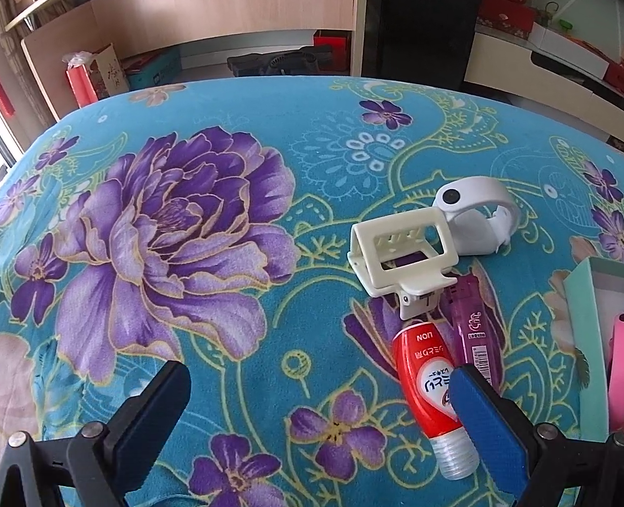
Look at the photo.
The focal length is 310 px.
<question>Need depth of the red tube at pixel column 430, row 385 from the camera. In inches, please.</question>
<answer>About 4.6 inches from the camera.</answer>
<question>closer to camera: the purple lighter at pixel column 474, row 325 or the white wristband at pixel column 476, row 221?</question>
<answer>The closer one is the purple lighter.</answer>
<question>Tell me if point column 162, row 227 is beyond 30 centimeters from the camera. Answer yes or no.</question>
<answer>no</answer>
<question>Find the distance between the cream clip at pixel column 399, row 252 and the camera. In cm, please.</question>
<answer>Around 16.1 centimeters.</answer>
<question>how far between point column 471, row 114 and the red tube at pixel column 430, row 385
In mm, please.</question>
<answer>roughly 255 millimeters</answer>
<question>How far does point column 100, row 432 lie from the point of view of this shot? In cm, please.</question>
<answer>Point column 100, row 432 sits about 5.9 centimeters away.</answer>
